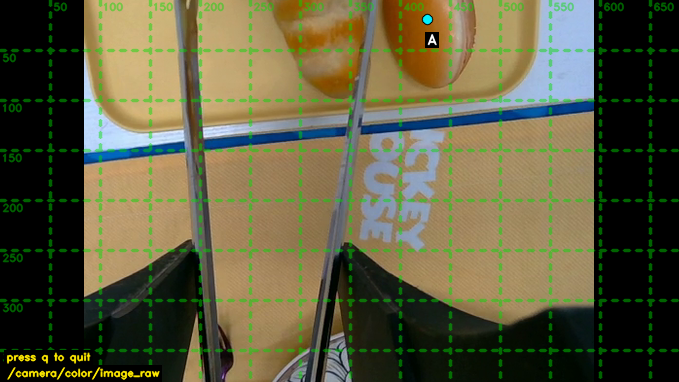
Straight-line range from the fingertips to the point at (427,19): 7 inches.
